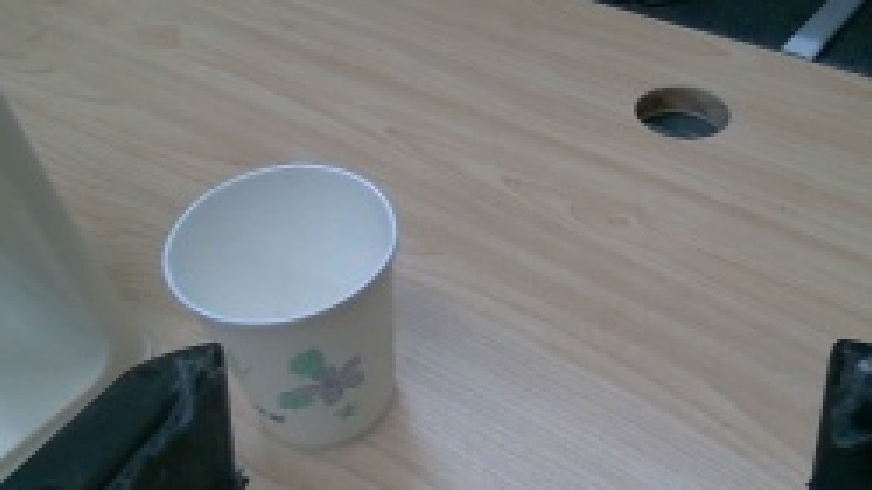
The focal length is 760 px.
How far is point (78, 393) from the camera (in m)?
0.286
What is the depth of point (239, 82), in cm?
45.0
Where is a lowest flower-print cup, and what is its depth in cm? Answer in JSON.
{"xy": [281, 246], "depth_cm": 26.4}
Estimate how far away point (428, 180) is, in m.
0.380
